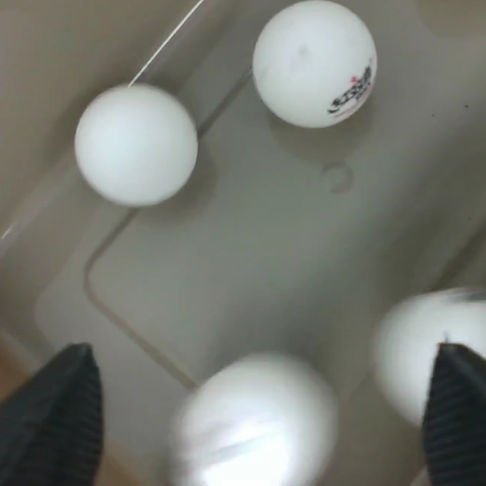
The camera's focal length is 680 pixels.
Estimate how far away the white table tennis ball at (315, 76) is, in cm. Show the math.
True span: about 3.9 cm
Edges: (315, 0), (315, 127)
Apparent span = 127 - 0 = 127 px
Depth = focal length * true span / apparent span = 680 * 3.9 / 127 = 20.9 cm
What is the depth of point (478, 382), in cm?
9.8
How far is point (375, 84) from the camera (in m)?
0.238
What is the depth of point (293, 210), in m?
0.234
